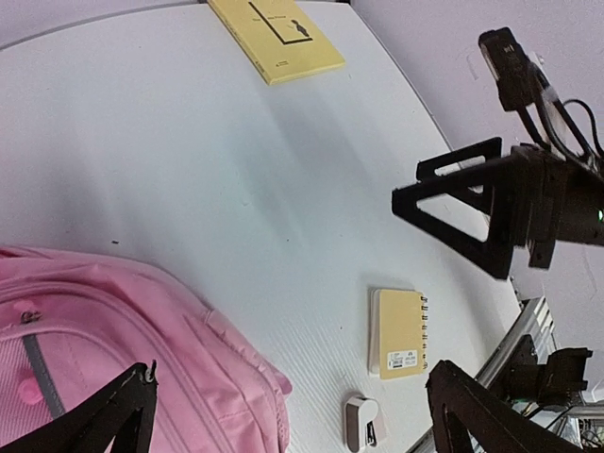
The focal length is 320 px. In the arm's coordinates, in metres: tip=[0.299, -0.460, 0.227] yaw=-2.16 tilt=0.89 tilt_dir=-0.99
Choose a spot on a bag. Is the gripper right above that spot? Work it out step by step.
Bag: at (135, 306)
Where the gripper would land: (194, 350)
Gap right in the image ≈ -0.057 m
Gap up in the image ≈ 0.034 m
Image right, in the arm's axes = (cos(yaw), sin(yaw)) = (cos(-2.16), sin(-2.16)) = (-0.556, -0.831)
Image up, in the arm's axes = (-sin(yaw), cos(yaw)) = (0.831, -0.556)
Move = gap right * image right + gap up * image up = -0.057 * (-0.556, -0.831) + 0.034 * (0.831, -0.556) = (0.060, 0.028) m
Goal = tip + move = (0.299, -0.460) + (0.060, 0.028) = (0.359, -0.432) m
Distance to move = sqrt(0.060^2 + 0.028^2) = 0.066 m
Lined up (within 0.02 m)? 0.066 >= 0.02, so no
